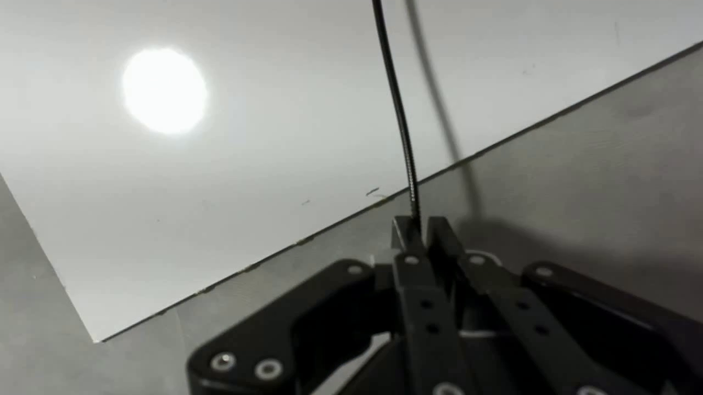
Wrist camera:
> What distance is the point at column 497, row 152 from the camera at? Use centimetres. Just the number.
19.9
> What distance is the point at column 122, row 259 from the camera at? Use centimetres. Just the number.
24.4
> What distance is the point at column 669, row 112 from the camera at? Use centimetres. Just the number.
18.3
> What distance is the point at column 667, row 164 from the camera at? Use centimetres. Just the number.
18.6
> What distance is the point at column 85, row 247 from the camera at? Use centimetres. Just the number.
24.8
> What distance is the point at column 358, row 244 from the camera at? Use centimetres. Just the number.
21.9
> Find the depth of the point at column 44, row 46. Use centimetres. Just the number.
23.4
